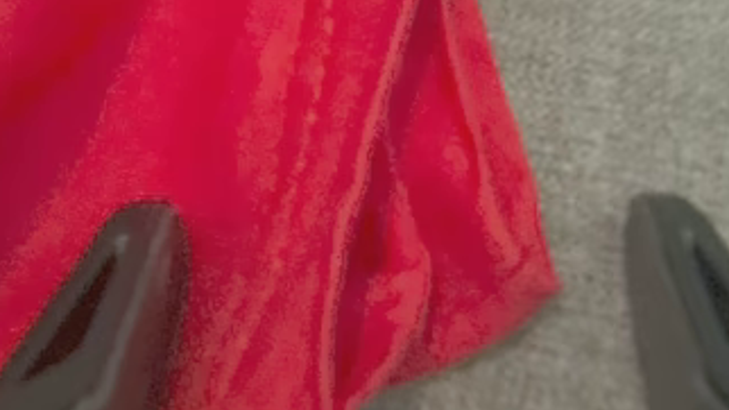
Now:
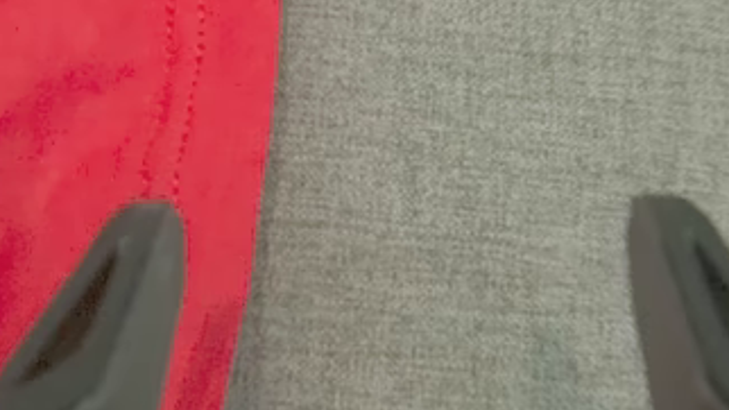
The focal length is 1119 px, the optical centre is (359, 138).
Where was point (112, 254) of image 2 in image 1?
on the gripper
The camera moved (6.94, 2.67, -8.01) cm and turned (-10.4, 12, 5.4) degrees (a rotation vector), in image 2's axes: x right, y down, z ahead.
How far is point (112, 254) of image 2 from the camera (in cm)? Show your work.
In image 1: it moves with the camera, so can't triangulate
Depth: about 9.6 cm
